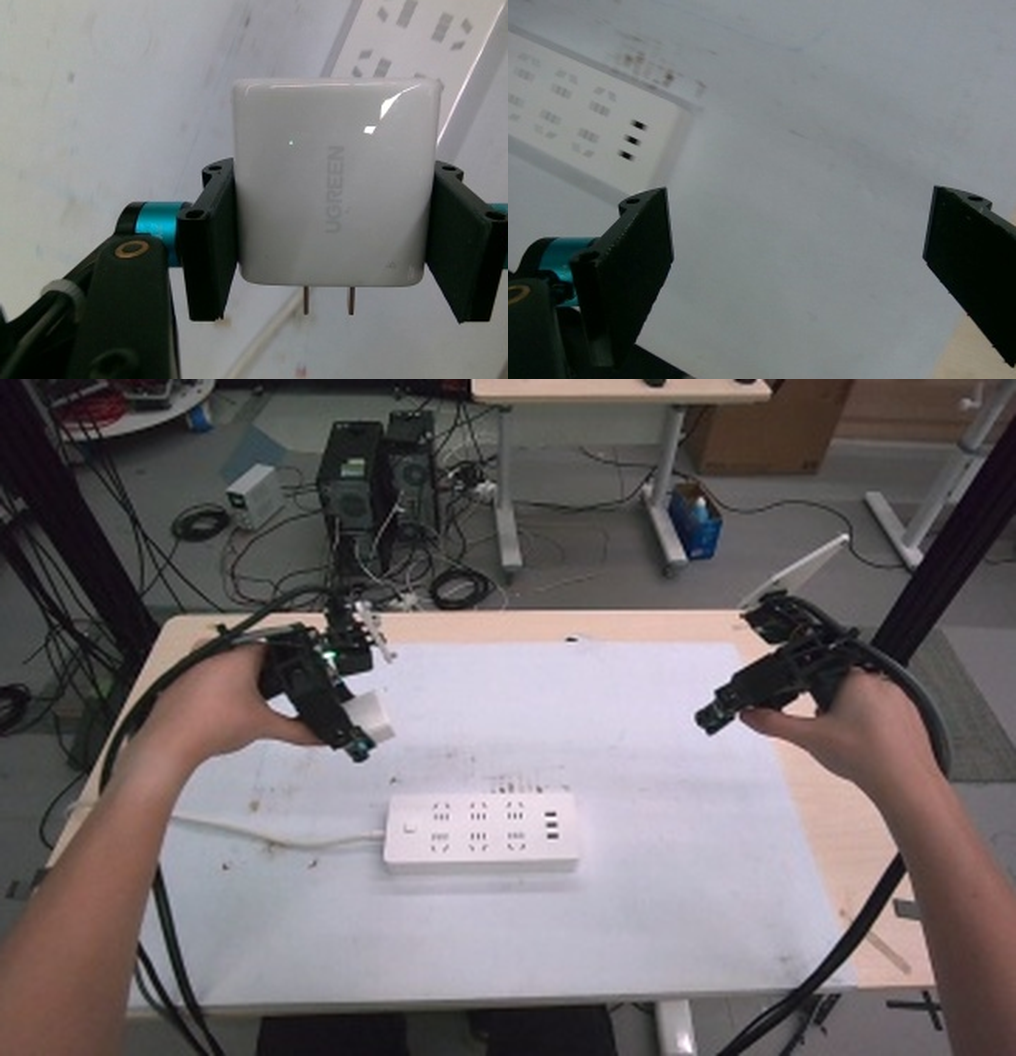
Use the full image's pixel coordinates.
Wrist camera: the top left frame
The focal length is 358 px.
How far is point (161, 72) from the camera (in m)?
0.280
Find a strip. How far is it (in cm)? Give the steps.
Pixel: (427, 35)
Opposite edges: (356, 5), (475, 61)
Span in the image = sqrt((475 - 356)^2 + (61 - 5)^2) = 132 px
True span: about 8.7 cm
Depth = focal length * true span / span in the image = 358 * 8.7 / 132 = 23.6 cm
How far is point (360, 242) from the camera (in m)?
0.093
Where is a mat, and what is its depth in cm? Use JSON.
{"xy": [71, 108], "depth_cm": 28.8}
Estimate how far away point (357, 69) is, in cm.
24.1
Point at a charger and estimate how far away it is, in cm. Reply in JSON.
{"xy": [334, 183], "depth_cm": 9.0}
